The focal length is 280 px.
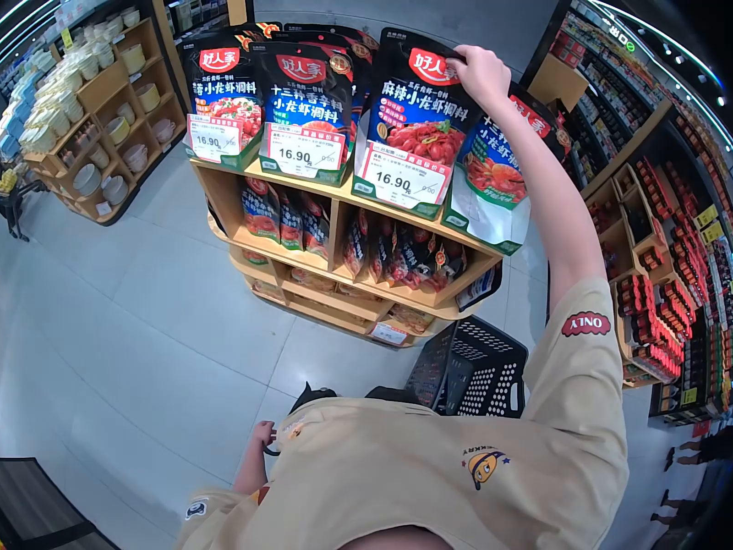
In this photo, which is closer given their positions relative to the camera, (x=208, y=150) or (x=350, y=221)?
(x=208, y=150)

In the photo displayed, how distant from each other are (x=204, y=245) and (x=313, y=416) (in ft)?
4.217

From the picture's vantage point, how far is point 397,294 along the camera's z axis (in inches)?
34.59

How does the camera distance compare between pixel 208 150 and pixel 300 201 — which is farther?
pixel 300 201

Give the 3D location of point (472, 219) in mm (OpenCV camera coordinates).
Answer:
(217, -113, 538)

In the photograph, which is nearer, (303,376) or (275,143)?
(275,143)

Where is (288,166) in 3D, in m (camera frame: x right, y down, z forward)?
(-0.143, -0.208, 0.492)

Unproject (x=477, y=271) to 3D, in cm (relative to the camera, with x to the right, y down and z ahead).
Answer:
(26.2, -1.0, 62.7)

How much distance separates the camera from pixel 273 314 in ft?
4.705

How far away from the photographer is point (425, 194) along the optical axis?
1.576ft

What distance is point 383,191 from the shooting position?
0.492 meters

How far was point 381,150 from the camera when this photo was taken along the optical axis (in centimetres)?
44.1

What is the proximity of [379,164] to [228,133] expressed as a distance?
0.977 ft

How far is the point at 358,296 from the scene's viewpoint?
113.7 centimetres

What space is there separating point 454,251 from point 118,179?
2426 millimetres

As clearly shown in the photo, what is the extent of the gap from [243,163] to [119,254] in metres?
1.785

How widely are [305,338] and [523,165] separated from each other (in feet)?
4.446

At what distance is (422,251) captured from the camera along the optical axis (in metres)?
0.717

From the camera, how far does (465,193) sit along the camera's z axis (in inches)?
22.07

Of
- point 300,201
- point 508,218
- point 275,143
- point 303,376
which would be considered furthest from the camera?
point 303,376

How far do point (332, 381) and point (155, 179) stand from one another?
6.740 ft

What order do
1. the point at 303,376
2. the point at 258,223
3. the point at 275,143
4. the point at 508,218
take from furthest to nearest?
the point at 303,376 → the point at 258,223 → the point at 508,218 → the point at 275,143

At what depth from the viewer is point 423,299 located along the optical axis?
2.860 ft
